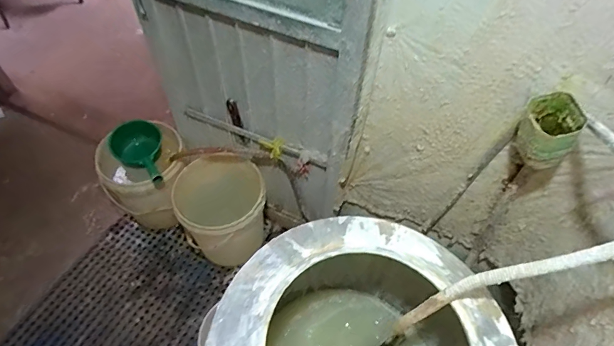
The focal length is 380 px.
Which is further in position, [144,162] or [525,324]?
[144,162]

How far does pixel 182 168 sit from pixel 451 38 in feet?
3.42

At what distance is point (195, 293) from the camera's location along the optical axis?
5.129ft

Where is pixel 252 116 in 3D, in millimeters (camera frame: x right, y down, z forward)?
(-182, -186, 1269)

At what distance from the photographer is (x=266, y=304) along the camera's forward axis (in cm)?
59.8

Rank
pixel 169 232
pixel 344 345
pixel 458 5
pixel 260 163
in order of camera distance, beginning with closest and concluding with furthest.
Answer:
pixel 458 5
pixel 344 345
pixel 260 163
pixel 169 232

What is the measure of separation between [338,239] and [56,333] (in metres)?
1.40

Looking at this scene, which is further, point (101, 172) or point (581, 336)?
point (101, 172)

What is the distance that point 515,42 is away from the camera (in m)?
0.73

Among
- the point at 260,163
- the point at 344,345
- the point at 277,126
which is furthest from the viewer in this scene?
the point at 260,163

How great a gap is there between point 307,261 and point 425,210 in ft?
2.35

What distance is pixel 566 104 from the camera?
74.4 cm

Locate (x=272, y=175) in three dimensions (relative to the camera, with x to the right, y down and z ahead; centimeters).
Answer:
(-14.1, 0.9, 157.7)

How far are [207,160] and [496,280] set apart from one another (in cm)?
110.4

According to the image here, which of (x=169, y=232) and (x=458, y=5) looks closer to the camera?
(x=458, y=5)

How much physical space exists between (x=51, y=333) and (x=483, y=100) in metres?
1.71

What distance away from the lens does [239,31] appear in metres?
1.00

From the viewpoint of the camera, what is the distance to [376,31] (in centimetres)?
76.5

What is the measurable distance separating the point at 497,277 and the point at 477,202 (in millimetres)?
604

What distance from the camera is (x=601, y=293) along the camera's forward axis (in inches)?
34.71

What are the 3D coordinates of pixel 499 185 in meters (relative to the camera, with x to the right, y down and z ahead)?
(0.524, 0.035, 1.041)

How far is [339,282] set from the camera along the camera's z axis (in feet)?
3.19

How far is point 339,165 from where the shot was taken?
1.22 metres
